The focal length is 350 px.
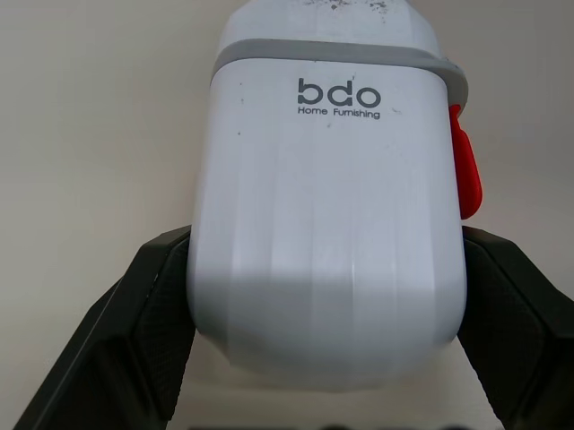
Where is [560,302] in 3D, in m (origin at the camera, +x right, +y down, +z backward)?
(0.047, 0.015, -0.061)

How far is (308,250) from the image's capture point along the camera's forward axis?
2.66 inches

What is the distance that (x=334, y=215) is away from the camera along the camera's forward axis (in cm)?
7.1

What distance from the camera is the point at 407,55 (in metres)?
0.086

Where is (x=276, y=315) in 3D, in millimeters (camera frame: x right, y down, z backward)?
(-2, 19, -66)

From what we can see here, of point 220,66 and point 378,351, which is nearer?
point 378,351

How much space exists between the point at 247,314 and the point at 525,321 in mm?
50

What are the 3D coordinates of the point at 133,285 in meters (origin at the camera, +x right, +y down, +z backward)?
(-0.029, 0.013, -0.066)

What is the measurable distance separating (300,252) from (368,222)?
0.015m

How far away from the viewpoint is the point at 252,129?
0.258ft

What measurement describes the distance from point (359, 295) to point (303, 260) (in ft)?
0.040

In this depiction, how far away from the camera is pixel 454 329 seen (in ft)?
0.232

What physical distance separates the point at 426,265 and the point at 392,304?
1.0 centimetres

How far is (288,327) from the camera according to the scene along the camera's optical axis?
65 mm

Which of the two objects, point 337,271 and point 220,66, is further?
point 220,66

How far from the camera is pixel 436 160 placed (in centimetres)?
7.9

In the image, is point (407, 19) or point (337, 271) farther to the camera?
point (407, 19)

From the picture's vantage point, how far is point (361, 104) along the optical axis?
8.1 cm

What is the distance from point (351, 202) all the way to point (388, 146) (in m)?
0.016

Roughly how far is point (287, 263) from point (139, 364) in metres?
0.031

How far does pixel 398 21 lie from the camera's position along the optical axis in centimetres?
9.0
